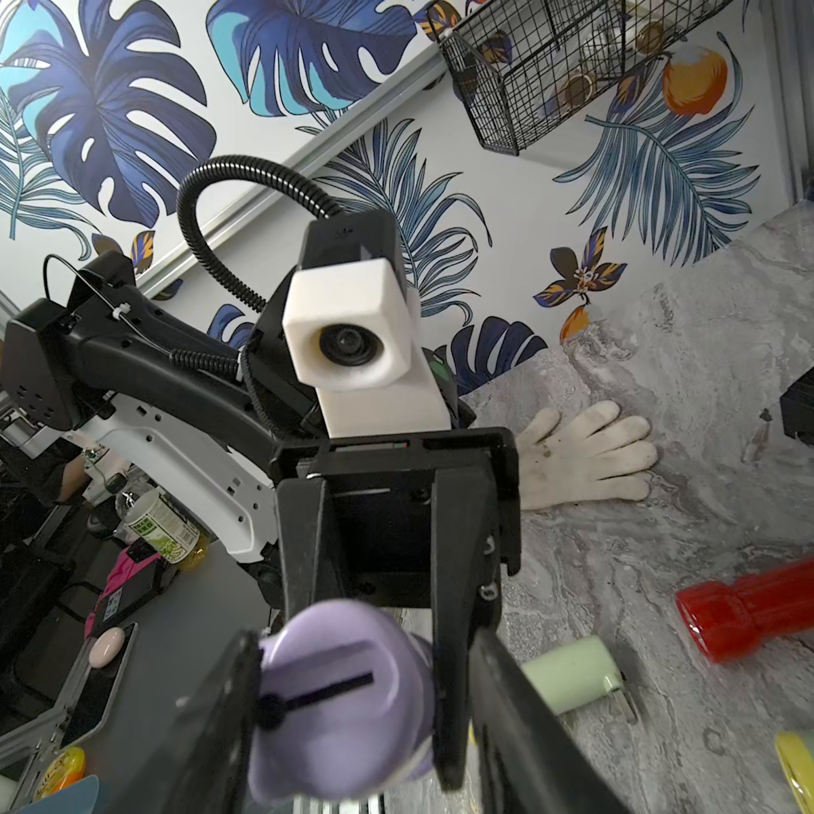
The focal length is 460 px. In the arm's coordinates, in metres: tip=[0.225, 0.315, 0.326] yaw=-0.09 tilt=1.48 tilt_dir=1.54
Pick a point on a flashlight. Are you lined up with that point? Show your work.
Flashlight: pixel (336, 698)
Going straight down, the gripper lands at: (375, 663)
Gap right in the picture ≈ -0.010 m
Gap up in the picture ≈ -0.004 m
Picture right, in the arm's axes = (cos(yaw), sin(yaw)) = (cos(-0.09), sin(-0.09)) = (0.996, -0.090)
Picture up, in the arm's axes = (-sin(yaw), cos(yaw)) = (0.090, 0.996)
Move = gap right × picture right + gap up × picture up = -0.010 × (0.996, -0.090) + (-0.004) × (0.090, 0.996) = (-0.010, -0.003) m
Target = tip + move = (0.225, 0.315) + (-0.010, -0.003) = (0.215, 0.312) m
Distance to move = √((-0.010)² + (-0.003)²) = 0.010 m
Lined up (within 0.02 m)? 0.010 < 0.02, so yes
